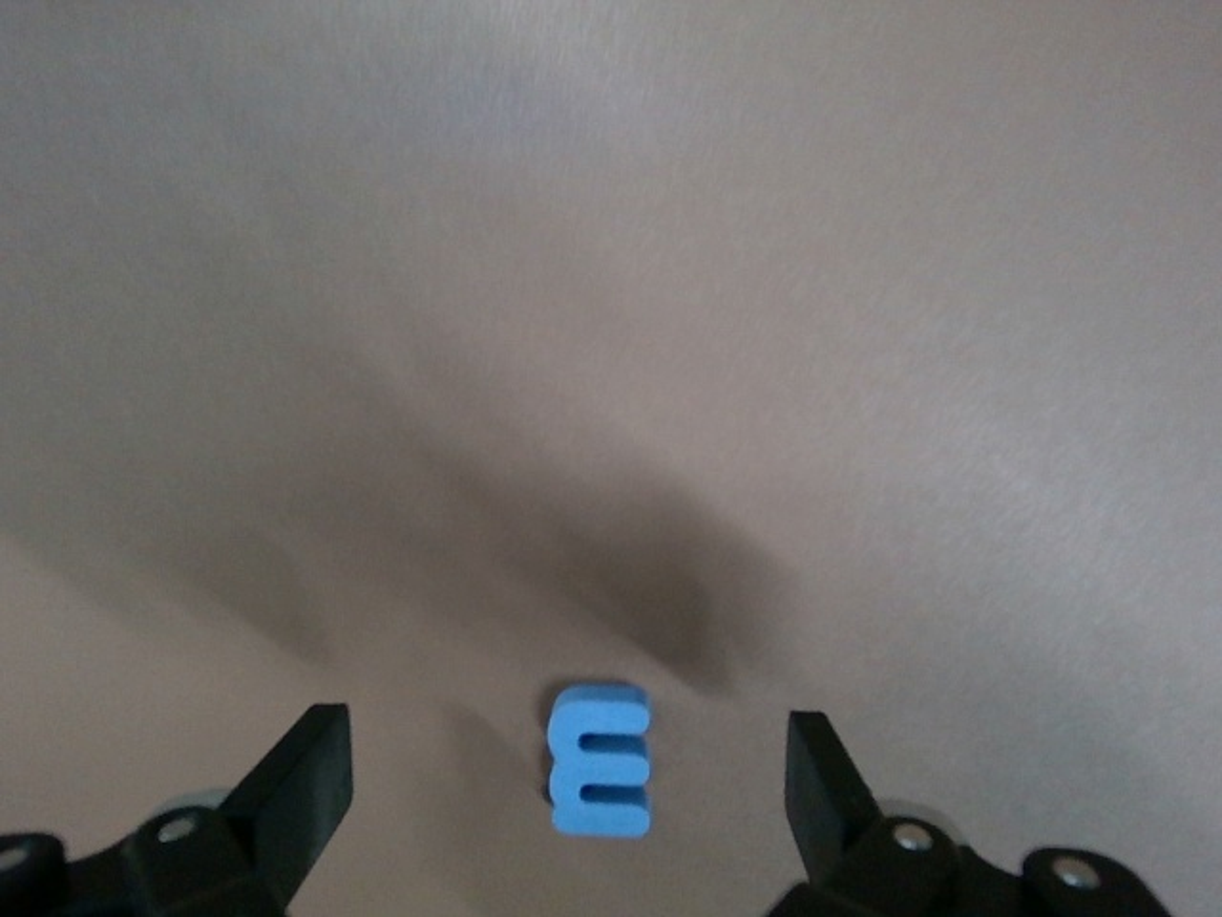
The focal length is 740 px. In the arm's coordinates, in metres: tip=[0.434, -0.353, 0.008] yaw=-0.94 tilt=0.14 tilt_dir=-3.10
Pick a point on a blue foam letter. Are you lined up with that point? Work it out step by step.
Blue foam letter: at (600, 721)
Spot straight below the gripper: (574, 728)
Error right in the image ≈ 0.005 m
Error up in the image ≈ 0.002 m
Image right, in the arm's axes = (cos(yaw), sin(yaw)) = (cos(-0.94), sin(-0.94)) = (0.590, -0.808)
Image up, in the arm's axes = (-sin(yaw), cos(yaw)) = (0.808, 0.590)
Move = error right * image right + error up * image up = 0.005 * (0.590, -0.808) + 0.002 * (0.808, 0.590) = (0.005, -0.003) m
Goal = tip + move = (0.434, -0.353) + (0.005, -0.003) = (0.439, -0.356) m
Length of the move = sqrt(0.005^2 + (-0.003)^2) = 0.006 m
Lined up (within 0.02 m)? 0.006 < 0.02, so yes
